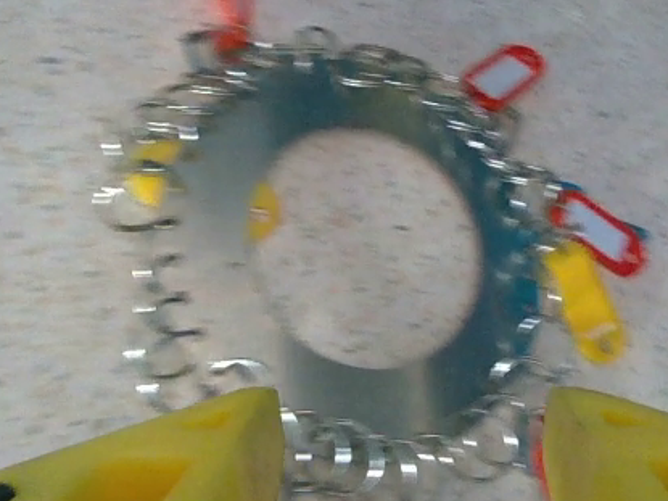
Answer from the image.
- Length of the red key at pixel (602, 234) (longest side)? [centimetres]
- 4.7 centimetres
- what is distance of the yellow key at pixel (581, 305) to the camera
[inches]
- 9.4 inches
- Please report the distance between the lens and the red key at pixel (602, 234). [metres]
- 0.260 metres
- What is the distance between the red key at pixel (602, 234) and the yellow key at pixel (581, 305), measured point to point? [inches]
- 1.4 inches
